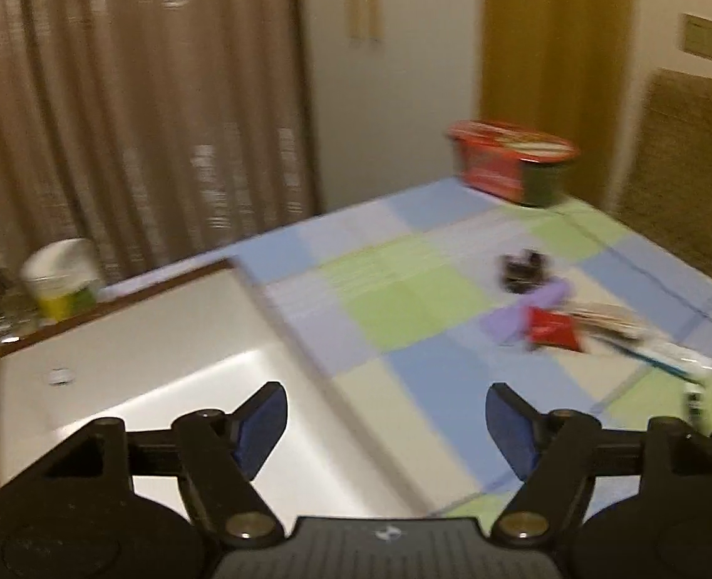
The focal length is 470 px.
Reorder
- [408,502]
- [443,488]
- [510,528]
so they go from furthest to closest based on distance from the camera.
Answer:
1. [443,488]
2. [408,502]
3. [510,528]

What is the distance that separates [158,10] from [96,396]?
1.198 metres

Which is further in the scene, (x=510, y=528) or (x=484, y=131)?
(x=484, y=131)

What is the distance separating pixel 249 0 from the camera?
46.52 inches

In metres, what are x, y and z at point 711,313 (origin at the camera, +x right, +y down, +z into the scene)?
(0.440, 0.033, 0.456)

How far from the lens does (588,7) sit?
0.754 metres

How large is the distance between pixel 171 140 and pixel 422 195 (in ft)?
3.240

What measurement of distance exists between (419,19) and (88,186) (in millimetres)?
1062

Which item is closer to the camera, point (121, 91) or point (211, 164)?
point (121, 91)

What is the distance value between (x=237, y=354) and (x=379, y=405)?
0.155 meters

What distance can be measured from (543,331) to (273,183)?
50.77 inches

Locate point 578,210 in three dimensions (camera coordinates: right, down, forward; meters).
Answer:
(0.348, -0.124, 0.665)

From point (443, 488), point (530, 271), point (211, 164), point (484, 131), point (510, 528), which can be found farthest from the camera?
point (211, 164)

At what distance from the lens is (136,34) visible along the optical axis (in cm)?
111.2

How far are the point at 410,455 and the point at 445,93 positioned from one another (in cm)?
71.4

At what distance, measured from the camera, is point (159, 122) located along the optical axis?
130.2 centimetres

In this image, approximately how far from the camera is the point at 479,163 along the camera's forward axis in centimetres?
68.0

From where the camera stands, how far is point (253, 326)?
0.429 m

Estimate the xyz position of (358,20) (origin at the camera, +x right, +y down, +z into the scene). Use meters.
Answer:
(-0.003, -0.641, 0.984)

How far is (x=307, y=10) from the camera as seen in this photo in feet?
4.013

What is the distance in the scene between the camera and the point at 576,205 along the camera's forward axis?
2.212ft

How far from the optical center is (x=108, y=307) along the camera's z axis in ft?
1.201

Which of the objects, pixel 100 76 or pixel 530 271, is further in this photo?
pixel 100 76
